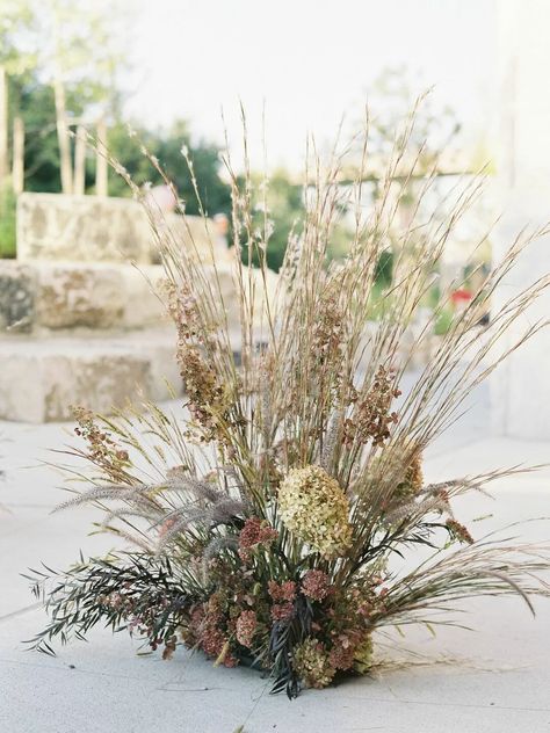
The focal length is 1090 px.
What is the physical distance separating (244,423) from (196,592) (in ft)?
1.17

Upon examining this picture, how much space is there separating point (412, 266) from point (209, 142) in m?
11.8

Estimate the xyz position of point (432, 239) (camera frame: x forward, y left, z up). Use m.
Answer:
(2.20, -0.32, 0.26)

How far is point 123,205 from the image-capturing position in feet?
27.9

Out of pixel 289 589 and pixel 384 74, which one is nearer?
pixel 289 589

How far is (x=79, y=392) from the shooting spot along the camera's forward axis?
643 cm

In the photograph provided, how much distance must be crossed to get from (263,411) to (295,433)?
0.25ft

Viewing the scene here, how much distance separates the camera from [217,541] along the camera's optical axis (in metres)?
2.05

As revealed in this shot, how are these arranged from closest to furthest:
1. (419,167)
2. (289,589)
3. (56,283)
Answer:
1. (289,589)
2. (56,283)
3. (419,167)

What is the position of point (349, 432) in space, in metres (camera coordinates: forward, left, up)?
(2.13, -0.15, -0.13)

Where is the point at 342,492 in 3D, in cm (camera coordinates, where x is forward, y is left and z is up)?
(206, -13, -24)

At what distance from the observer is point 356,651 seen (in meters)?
2.14

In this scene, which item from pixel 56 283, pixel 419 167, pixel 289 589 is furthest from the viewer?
pixel 419 167

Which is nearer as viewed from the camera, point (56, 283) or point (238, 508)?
point (238, 508)

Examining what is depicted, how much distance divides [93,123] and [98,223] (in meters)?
4.18

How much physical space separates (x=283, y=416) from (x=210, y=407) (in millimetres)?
159

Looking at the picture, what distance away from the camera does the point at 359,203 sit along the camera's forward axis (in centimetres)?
212

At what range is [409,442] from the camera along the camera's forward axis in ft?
7.20

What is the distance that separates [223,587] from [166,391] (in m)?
4.91

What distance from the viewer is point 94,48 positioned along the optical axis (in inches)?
459

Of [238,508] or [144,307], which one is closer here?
[238,508]

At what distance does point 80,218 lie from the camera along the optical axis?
826 cm

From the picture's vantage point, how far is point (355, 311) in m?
2.18
